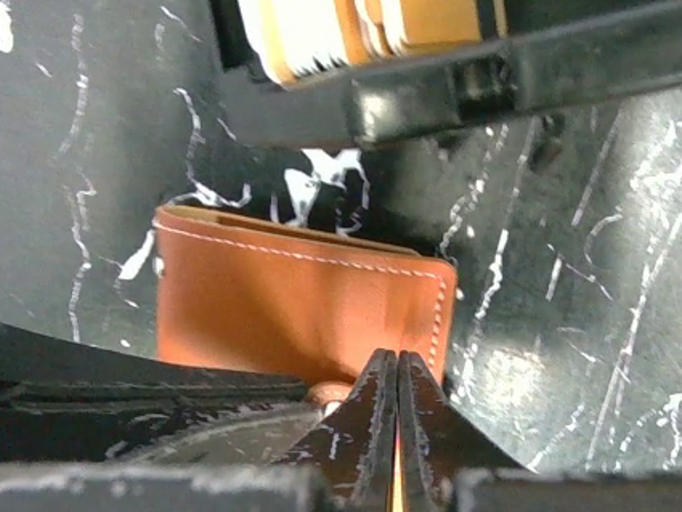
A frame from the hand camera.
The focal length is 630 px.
What is the depth value of the point at (440, 68) in millimetres?
It's roughly 74 mm from the lens.
Using depth, how far is the point at (469, 448) from the point at (440, 68) in millimetres?
roughly 51 mm
For this image, determine the depth of the point at (230, 453). In millimetres, please.
About 133 mm from the camera.
I want the one farther from the camera, the point at (222, 430) or the point at (299, 2).
The point at (222, 430) is further away.
